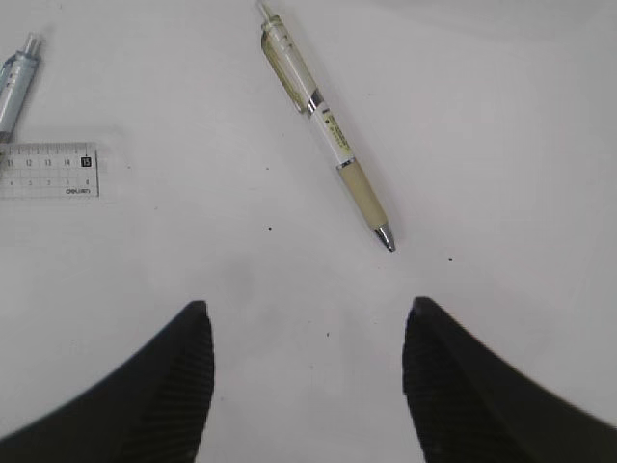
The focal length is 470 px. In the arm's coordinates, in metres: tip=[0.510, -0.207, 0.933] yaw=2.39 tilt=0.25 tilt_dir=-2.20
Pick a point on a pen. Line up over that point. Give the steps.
Pen: pixel (325, 124)
Going straight down, the gripper lands at: (309, 213)
Error right in the picture ≈ 0.009 m
Error up in the picture ≈ 0.048 m
Picture right, in the arm's axes = (cos(yaw), sin(yaw)) = (cos(2.39), sin(2.39)) = (-0.731, 0.683)
Picture up, in the arm's axes = (-sin(yaw), cos(yaw)) = (-0.683, -0.731)
Move = error right × picture right + error up × picture up = 0.009 × (-0.731, 0.683) + 0.048 × (-0.683, -0.731) = (-0.039, -0.029) m
Target = tip + move = (0.510, -0.207) + (-0.039, -0.029) = (0.471, -0.236) m
Length of the move = √((-0.039)² + (-0.029)²) = 0.049 m
Lined up before moving (within 0.02 m)? 0.049 ≥ 0.02, so no
